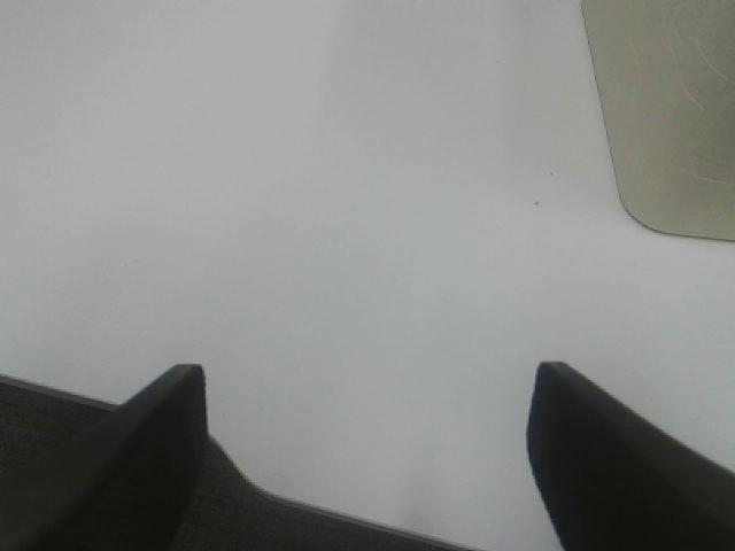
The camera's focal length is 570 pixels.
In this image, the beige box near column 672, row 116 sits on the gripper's right.
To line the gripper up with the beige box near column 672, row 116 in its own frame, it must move 25 mm up.
